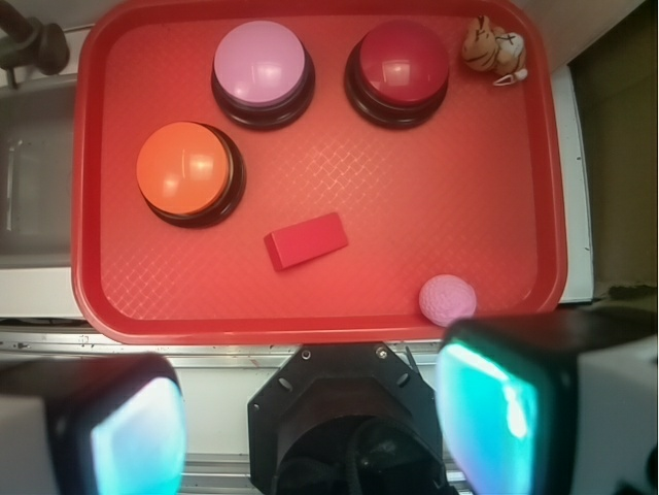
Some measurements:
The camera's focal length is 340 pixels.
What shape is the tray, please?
Rectangular with rounded corners

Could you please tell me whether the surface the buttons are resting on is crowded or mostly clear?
It is mostly clear, with only a few objects on it.

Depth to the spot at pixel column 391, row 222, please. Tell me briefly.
Roughly 30 cm.

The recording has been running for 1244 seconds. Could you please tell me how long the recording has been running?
The recording has been running for 1244 seconds.

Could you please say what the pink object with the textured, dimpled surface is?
A small ball

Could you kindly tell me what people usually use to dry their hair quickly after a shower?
A hair dryer

